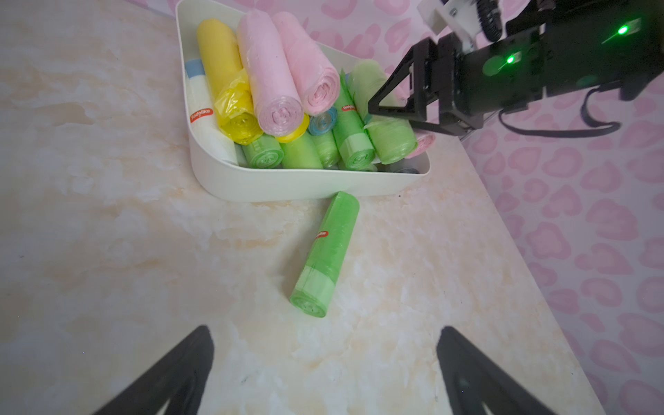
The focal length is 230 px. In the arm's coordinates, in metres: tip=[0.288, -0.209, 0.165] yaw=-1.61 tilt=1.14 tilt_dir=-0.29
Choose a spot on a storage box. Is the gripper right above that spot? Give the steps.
Storage box: pixel (305, 185)
Where the gripper would land: (241, 359)
Offset right in the picture: about 0.031 m
Offset up in the picture: about 0.161 m
Picture right, in the arm's axes = (cos(yaw), sin(yaw)) = (cos(-1.61), sin(-1.61)) = (-0.039, -0.999)
Picture up, in the arm's axes = (-sin(yaw), cos(yaw)) = (0.999, -0.039)
Move = offset right * picture right + offset up * picture up = 0.031 * (-0.039, -0.999) + 0.161 * (0.999, -0.039) = (0.160, -0.037) m
Goal = tip + move = (0.288, -0.209) + (0.160, -0.037) = (0.448, -0.246) m
Distance to move = sqrt(0.160^2 + (-0.037)^2) = 0.164 m
Lined up (within 0.02 m)? 0.164 >= 0.02, so no
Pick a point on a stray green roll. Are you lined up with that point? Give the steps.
Stray green roll: pixel (325, 255)
Where the gripper would land: (241, 359)
Offset right in the picture: about 0.064 m
Offset up in the picture: about 0.091 m
Picture right, in the arm's axes = (cos(yaw), sin(yaw)) = (cos(-1.61), sin(-1.61)) = (-0.039, -0.999)
Picture up, in the arm's axes = (-sin(yaw), cos(yaw)) = (0.999, -0.039)
Move = offset right * picture right + offset up * picture up = 0.064 * (-0.039, -0.999) + 0.091 * (0.999, -0.039) = (0.088, -0.067) m
Goal = tip + move = (0.288, -0.209) + (0.088, -0.067) = (0.376, -0.276) m
Distance to move = sqrt(0.088^2 + (-0.067)^2) = 0.111 m
Lined up (within 0.02 m)? 0.111 >= 0.02, so no
